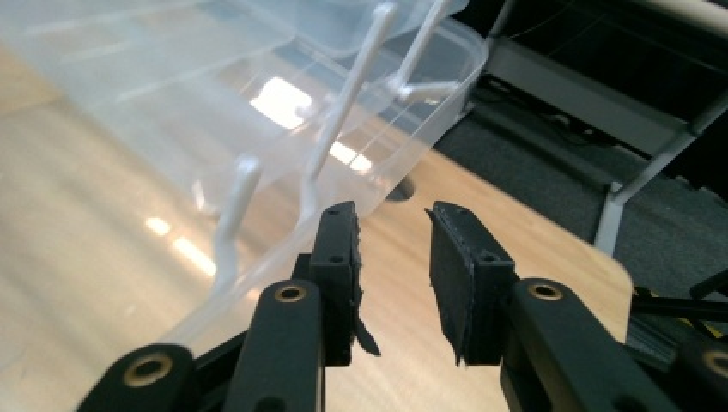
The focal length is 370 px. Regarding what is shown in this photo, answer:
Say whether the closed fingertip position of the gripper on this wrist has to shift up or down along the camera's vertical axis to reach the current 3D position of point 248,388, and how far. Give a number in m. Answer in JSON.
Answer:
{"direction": "down", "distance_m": 0.017}

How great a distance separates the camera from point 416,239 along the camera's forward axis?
1.115 ft

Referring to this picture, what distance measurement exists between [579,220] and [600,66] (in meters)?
0.676

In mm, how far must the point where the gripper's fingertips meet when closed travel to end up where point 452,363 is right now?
199

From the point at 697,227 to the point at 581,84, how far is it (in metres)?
0.835

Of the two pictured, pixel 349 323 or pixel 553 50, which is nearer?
pixel 349 323

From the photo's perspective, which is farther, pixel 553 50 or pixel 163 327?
pixel 553 50

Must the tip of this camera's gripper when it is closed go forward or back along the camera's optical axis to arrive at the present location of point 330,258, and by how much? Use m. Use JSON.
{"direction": "back", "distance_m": 0.034}

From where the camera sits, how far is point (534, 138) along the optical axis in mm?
1757

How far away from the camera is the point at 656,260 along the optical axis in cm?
139.1

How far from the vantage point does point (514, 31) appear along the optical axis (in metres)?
1.558

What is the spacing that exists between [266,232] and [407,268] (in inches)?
4.77

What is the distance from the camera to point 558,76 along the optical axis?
1.413 metres

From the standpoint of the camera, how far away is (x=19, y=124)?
32.4cm

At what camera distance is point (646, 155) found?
4.605ft

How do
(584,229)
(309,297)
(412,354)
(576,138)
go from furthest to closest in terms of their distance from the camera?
(576,138), (584,229), (412,354), (309,297)

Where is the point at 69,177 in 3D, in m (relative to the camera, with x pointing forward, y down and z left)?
(0.299, -0.023, 0.237)

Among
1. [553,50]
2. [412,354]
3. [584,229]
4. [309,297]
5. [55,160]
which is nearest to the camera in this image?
[309,297]

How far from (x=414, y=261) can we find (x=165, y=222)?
205 millimetres

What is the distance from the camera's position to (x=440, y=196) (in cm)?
38.6

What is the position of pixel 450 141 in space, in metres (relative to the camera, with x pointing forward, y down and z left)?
(1.592, -0.275, -0.373)

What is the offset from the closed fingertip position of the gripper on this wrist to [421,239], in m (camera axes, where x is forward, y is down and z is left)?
(0.229, 0.024, -0.044)

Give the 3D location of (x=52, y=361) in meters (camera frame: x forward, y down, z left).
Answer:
(0.216, 0.091, 0.181)

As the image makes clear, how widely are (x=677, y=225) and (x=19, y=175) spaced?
2.026m

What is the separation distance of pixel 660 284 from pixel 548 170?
58.0cm

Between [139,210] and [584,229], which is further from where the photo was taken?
[584,229]

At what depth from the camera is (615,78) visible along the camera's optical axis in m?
1.563
